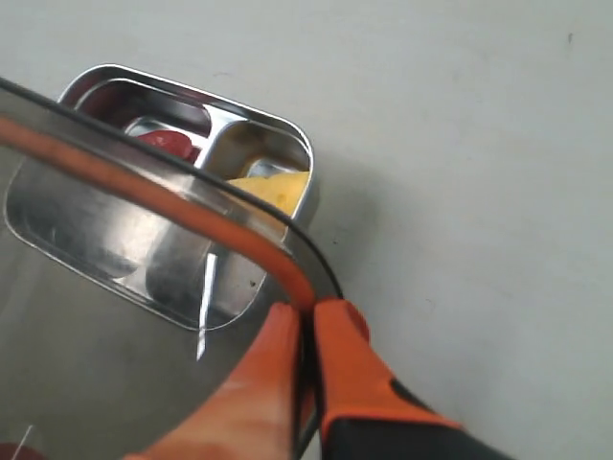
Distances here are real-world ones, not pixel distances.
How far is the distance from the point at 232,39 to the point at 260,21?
0.101 ft

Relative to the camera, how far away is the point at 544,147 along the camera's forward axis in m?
0.34

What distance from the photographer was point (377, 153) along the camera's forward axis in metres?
0.37

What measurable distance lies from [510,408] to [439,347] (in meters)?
0.05

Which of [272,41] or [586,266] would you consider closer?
[586,266]

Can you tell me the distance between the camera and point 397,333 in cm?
32.6

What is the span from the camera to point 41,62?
1.628 feet

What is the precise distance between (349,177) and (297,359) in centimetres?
28.7

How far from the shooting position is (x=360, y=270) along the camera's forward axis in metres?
0.34

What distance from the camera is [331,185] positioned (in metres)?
0.37

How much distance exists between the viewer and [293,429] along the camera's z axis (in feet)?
0.22

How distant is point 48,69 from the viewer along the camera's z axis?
49.1cm

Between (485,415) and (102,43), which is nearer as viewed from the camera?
(485,415)

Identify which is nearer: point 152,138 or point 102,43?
point 152,138

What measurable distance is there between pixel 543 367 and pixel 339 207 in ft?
0.56

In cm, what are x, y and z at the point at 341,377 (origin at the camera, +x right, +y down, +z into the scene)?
(0.6, 2.9, 8.1)

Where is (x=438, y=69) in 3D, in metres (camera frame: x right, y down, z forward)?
(0.107, -0.112, 0.382)

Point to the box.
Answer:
[57, 216]
